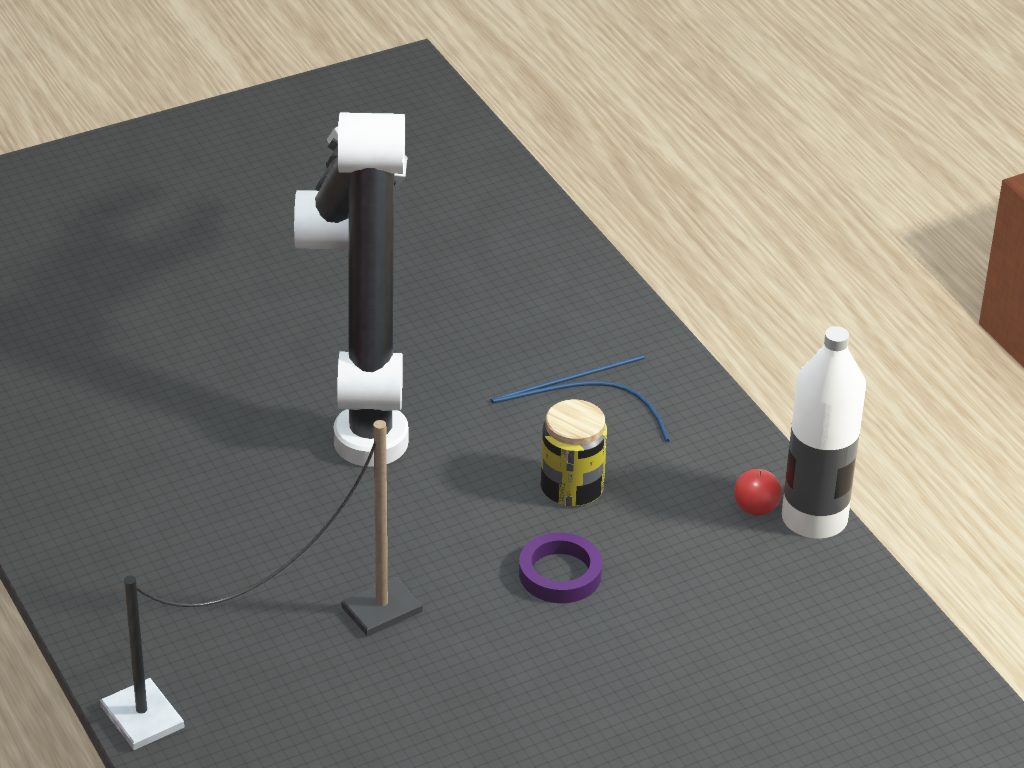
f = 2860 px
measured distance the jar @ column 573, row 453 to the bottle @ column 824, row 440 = 33 centimetres.
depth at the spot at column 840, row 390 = 360 centimetres.
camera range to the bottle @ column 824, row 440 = 364 centimetres.
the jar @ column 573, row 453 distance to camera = 372 centimetres.
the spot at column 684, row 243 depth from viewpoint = 544 centimetres.
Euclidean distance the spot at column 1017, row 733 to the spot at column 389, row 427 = 93 centimetres.
